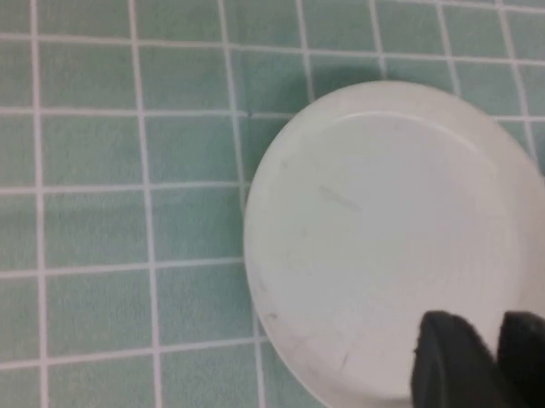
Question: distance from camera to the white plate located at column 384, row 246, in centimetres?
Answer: Its depth is about 31.1 centimetres.

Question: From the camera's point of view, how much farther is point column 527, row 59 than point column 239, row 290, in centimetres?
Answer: It's 9.8 centimetres deeper.

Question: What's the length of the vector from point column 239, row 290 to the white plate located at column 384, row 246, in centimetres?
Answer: Around 8.8 centimetres.

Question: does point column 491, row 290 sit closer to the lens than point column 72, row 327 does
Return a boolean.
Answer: False

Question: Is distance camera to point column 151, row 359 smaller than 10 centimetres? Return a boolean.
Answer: False

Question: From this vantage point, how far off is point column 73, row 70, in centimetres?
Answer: About 28.8 centimetres from the camera.

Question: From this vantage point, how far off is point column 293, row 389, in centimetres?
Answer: 27.5 centimetres from the camera.

